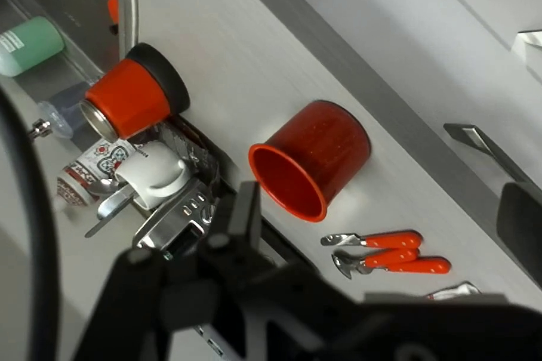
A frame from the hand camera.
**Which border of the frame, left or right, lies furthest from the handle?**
Left

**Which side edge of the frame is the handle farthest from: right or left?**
Left

